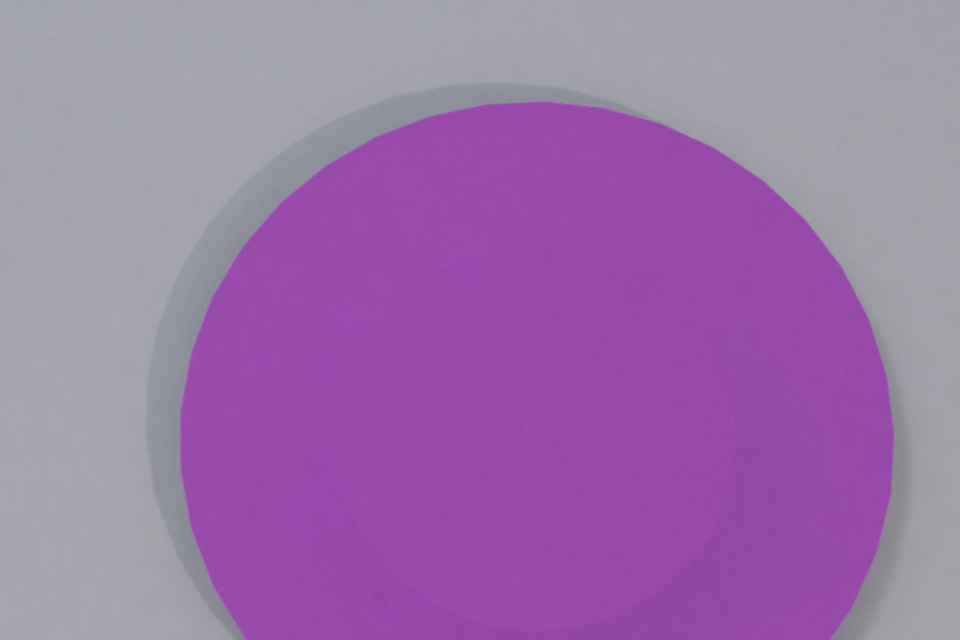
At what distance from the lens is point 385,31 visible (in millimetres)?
646

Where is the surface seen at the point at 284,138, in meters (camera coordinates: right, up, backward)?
(-0.062, 0.058, -0.632)

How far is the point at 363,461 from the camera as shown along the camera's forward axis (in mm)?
591

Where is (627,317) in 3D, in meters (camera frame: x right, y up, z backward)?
(0.045, 0.001, -0.606)

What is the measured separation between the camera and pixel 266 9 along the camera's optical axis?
25.54 inches

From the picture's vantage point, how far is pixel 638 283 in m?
0.610

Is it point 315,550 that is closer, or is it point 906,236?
point 315,550

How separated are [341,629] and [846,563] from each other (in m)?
0.145

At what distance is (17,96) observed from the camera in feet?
2.093

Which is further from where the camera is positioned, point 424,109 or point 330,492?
point 424,109

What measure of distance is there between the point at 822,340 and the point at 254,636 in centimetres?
18.9

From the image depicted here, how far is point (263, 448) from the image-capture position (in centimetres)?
58.5

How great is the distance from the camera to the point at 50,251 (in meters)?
0.619

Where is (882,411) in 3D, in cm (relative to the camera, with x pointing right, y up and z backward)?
(11.8, -2.7, -58.5)

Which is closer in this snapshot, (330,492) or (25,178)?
(330,492)

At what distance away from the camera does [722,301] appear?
1.981 feet

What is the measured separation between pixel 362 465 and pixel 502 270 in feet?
0.246

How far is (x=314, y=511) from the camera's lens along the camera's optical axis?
58.2 centimetres

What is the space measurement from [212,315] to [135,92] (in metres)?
0.088

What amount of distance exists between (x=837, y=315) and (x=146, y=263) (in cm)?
21.2

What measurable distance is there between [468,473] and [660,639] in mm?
75
